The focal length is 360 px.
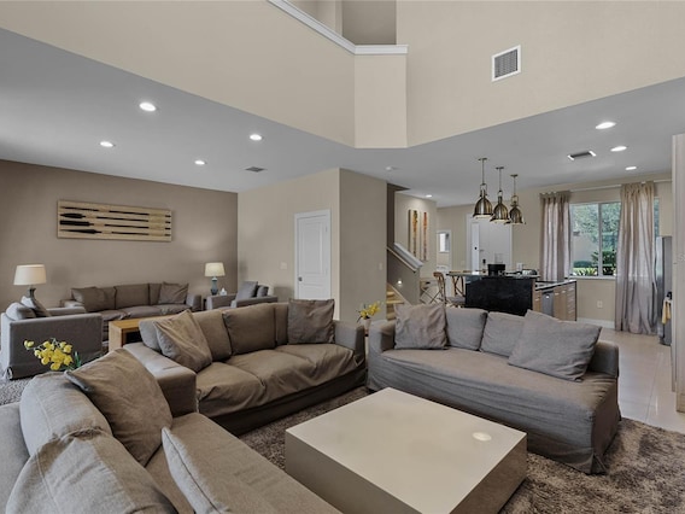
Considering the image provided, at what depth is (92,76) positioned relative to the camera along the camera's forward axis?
120 inches

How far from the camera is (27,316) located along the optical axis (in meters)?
4.00

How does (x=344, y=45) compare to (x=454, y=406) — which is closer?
(x=454, y=406)

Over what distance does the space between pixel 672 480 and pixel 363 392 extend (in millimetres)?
2188

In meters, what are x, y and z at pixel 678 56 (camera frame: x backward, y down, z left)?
(-3.07, -1.69, -2.81)

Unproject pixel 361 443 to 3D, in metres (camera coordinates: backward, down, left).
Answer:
(-1.92, 1.00, -0.10)

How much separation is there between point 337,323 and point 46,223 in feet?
17.3

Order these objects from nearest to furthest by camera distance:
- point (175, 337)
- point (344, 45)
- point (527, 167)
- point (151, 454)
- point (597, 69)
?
point (151, 454), point (175, 337), point (597, 69), point (344, 45), point (527, 167)

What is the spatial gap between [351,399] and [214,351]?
131 centimetres

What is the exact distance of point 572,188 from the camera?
7358 millimetres

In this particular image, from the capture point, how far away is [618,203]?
22.7ft

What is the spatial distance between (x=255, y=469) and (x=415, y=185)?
6.67 meters

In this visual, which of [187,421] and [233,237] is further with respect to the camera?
[233,237]

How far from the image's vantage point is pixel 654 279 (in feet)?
20.5

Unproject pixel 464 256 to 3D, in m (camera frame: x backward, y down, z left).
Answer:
(-10.07, -0.02, -3.41)

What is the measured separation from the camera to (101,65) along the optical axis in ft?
9.46

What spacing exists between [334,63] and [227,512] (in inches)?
193

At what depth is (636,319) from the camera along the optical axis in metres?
6.37

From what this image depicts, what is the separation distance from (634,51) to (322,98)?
311 cm

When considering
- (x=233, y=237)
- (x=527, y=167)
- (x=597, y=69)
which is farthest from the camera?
(x=233, y=237)

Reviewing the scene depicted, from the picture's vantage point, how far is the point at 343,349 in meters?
3.50

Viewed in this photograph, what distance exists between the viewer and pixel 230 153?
5212 mm

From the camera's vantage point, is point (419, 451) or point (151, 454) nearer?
point (151, 454)
